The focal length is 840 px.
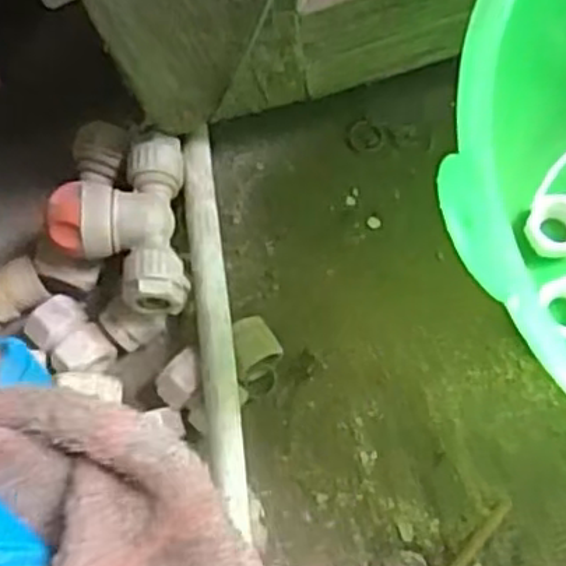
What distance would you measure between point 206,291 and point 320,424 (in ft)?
0.30

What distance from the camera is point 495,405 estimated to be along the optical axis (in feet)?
1.40

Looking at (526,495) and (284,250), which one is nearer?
(526,495)

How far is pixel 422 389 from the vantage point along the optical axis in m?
0.43

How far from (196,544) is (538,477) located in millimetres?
281

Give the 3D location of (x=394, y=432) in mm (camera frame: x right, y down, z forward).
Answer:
(57, 77, 429)

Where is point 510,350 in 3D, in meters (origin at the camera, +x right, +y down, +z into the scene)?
(0.118, 0.035, 0.432)

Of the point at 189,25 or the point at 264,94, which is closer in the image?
the point at 189,25

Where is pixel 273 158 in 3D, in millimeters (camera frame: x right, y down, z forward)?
(-5, -68, 471)

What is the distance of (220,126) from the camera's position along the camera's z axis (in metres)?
0.47

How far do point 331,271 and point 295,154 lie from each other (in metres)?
0.07

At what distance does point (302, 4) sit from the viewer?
1.166 ft

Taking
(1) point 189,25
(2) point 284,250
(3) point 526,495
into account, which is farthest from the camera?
(2) point 284,250

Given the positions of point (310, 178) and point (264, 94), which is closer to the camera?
point (264, 94)

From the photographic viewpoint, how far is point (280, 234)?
1.519ft

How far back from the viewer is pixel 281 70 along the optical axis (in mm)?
394

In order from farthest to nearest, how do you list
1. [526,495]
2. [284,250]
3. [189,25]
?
[284,250], [526,495], [189,25]

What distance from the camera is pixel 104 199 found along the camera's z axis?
41.7 cm

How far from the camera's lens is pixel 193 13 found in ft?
1.10

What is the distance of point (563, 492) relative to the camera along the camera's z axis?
0.41m

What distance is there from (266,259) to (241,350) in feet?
0.20

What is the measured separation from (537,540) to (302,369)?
14.6cm

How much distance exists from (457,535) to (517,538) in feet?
0.10
